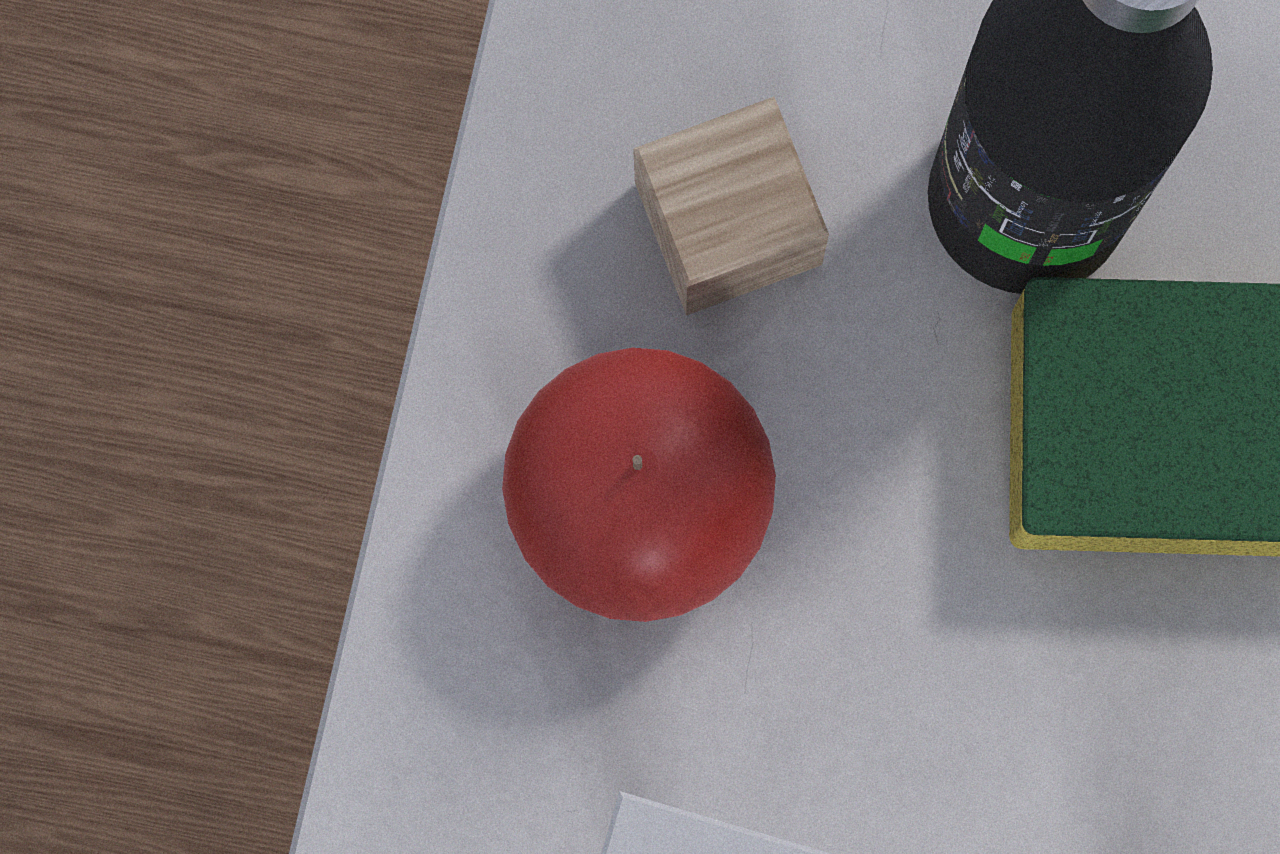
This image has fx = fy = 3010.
Input: What's the range from the camera to the block at (730, 205) (mm)?
Output: 849 mm
Input: Please tell me the depth of the spot at (1021, 154) as seen from the camera. In mm, please.
Output: 752 mm
Input: Distance of the spot at (594, 576) from the lens (mm)?
Output: 817 mm
Input: Range to the spot at (1211, 186) (mm)?
Output: 892 mm
Input: I'd like to know which is nearer the camera: the spot at (414, 281) or the spot at (1256, 382).
Output: the spot at (1256, 382)
Input: How far does the camera sit from the spot at (654, 588) (mm)?
Output: 818 mm
Input: The block at (730, 205) and the spot at (594, 576): distance (mm)?
Output: 114 mm
Input: How far is the spot at (555, 538) from me, looking through this camera (mm)?
Output: 817 mm
